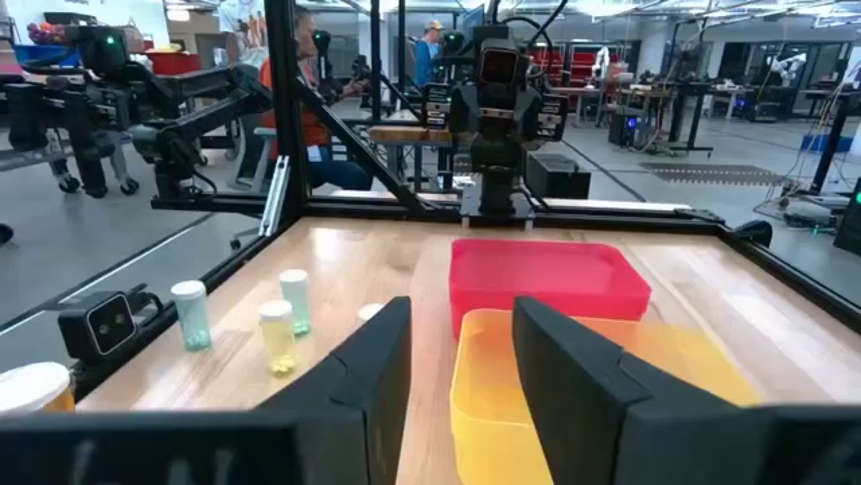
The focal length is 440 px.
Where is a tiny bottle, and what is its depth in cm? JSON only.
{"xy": [190, 290], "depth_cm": 38.7}
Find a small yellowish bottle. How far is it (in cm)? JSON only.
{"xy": [276, 310], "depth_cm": 37.6}
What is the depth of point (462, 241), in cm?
50.7
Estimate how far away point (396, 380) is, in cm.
8.0
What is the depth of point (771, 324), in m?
0.467
